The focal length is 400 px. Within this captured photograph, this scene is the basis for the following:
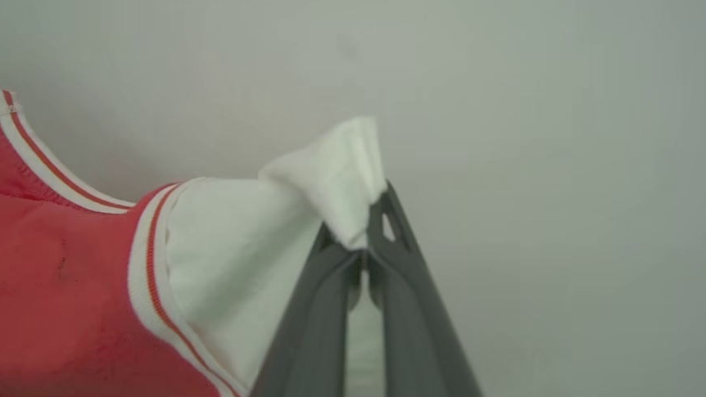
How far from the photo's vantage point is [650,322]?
291 mm

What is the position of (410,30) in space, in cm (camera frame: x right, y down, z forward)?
(3.5, -10.1, 23.2)

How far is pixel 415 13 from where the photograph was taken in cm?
22.6

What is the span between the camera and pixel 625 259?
0.268 metres

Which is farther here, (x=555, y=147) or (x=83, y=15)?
(x=83, y=15)

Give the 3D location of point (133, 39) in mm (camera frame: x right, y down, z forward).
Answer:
(-161, -117, 284)

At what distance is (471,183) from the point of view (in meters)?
0.271

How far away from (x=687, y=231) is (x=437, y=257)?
163mm

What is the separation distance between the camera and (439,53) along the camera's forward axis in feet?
0.767

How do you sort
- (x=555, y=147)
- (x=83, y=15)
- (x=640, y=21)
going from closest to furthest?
(x=640, y=21), (x=555, y=147), (x=83, y=15)

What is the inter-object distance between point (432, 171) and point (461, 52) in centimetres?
8.1

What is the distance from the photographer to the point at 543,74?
8.86 inches

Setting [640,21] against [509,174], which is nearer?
[640,21]

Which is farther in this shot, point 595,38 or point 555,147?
point 555,147

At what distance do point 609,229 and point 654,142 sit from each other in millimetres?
64

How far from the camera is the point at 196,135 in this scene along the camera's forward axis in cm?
31.0

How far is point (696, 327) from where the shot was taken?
0.919ft

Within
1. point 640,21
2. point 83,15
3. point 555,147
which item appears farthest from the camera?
point 83,15

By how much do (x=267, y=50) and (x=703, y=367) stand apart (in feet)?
1.310

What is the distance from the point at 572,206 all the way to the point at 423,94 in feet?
0.406

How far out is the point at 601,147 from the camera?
0.236 metres

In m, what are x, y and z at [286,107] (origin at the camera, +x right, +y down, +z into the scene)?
(-0.047, -0.065, 0.279)
